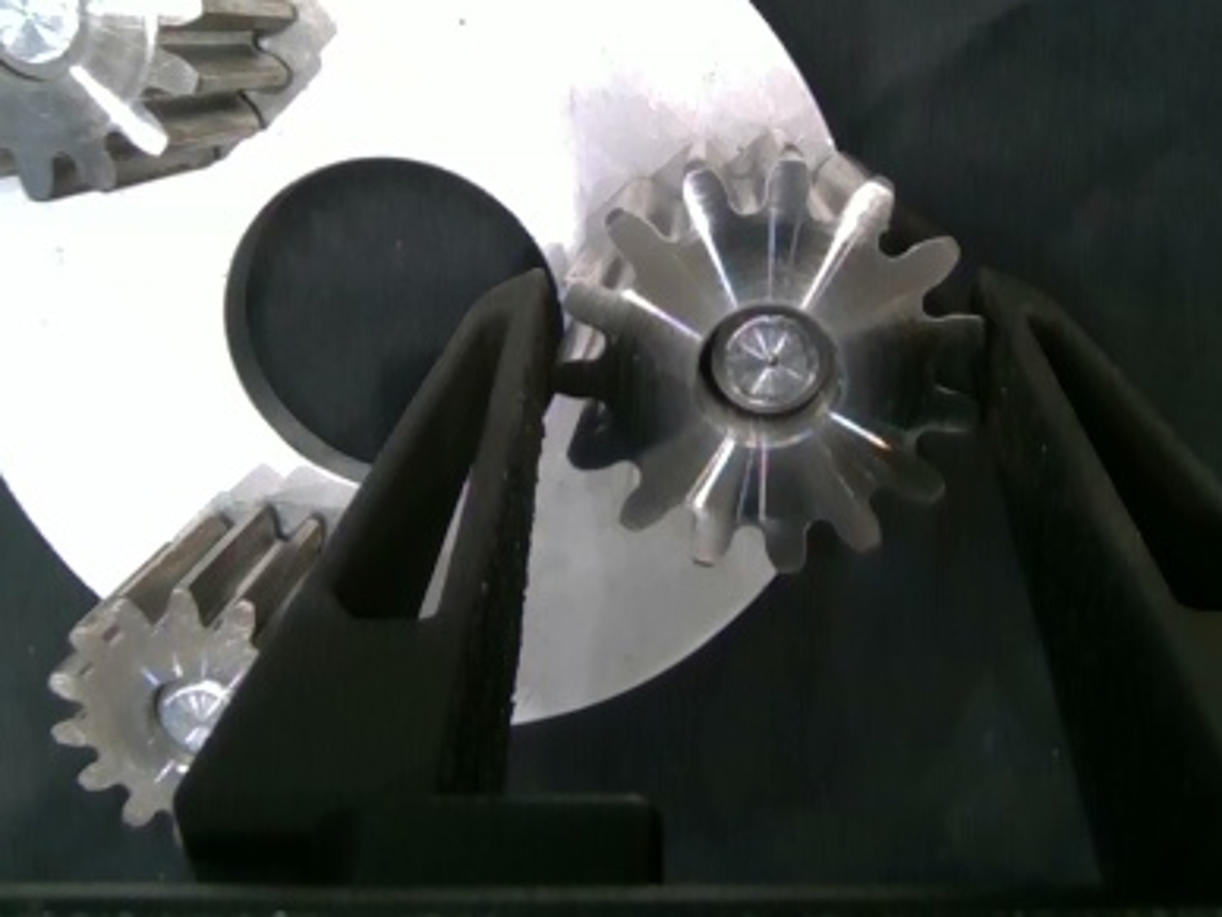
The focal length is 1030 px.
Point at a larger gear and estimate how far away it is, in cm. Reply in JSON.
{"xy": [766, 382], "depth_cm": 10.9}
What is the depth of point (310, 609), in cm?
7.6
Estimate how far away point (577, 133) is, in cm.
14.0
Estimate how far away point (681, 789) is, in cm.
17.8
